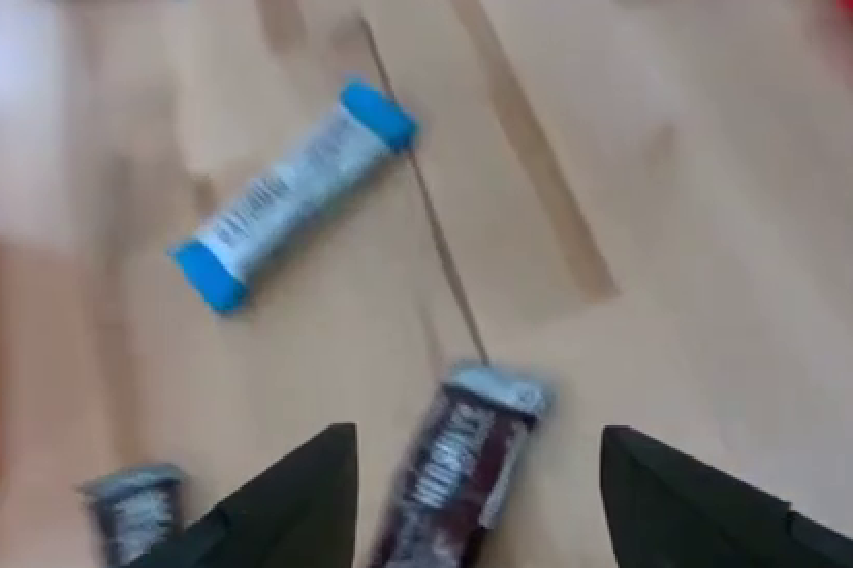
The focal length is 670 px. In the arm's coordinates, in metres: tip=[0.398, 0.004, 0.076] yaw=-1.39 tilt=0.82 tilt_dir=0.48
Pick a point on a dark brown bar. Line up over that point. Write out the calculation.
Dark brown bar: pixel (440, 500)
Where the gripper would land: (550, 528)
Offset right in the picture ≈ -0.027 m
Offset up in the picture ≈ 0.007 m
Picture right, in the arm's axes = (cos(yaw), sin(yaw)) = (cos(-1.39), sin(-1.39)) = (0.180, -0.984)
Picture up, in the arm's axes = (-sin(yaw), cos(yaw)) = (0.984, 0.180)
Move = offset right × picture right + offset up × picture up = -0.027 × (0.180, -0.984) + 0.007 × (0.984, 0.180) = (0.002, 0.028) m
New position = tip + move = (0.398, 0.004) + (0.002, 0.028) = (0.400, 0.032) m
Distance to move = √(0.002² + 0.028²) = 0.028 m
Lined up before the move (within 0.02 m)? 0.028 ≥ 0.02, so no
